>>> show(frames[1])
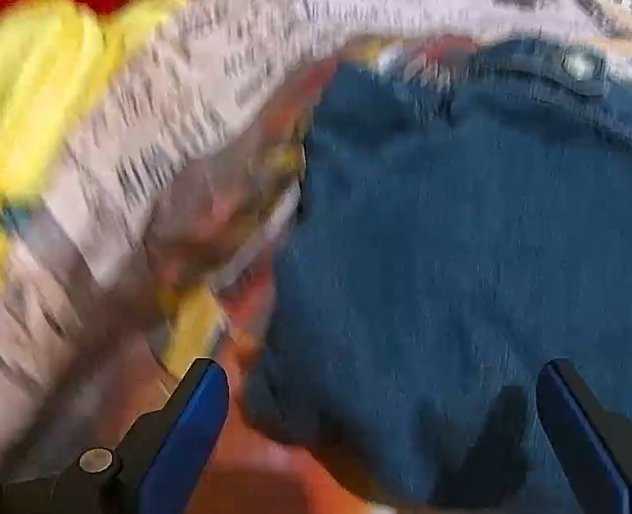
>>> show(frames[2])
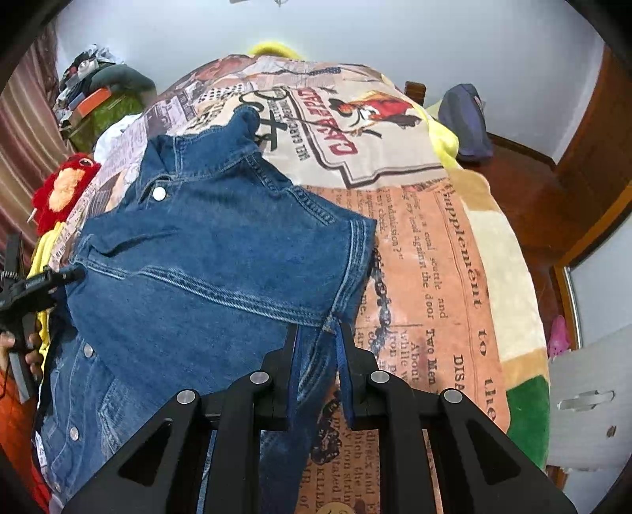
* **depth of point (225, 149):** 23.9 centimetres
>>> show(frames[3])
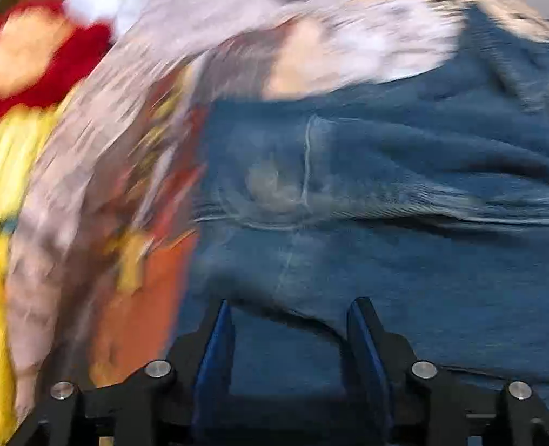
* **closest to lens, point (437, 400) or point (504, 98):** Point (437, 400)
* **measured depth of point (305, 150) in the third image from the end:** 20.2 centimetres
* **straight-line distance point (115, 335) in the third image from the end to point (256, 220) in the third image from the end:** 7.7 centimetres
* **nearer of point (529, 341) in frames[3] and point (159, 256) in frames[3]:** Point (529, 341) in frames[3]
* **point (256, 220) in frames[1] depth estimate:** 19.6 centimetres
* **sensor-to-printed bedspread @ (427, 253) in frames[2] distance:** 21.3 centimetres
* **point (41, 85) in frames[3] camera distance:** 30.0 centimetres
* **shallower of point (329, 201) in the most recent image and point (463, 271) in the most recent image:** Point (463, 271) in the most recent image
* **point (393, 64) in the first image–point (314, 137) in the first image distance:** 6.6 centimetres
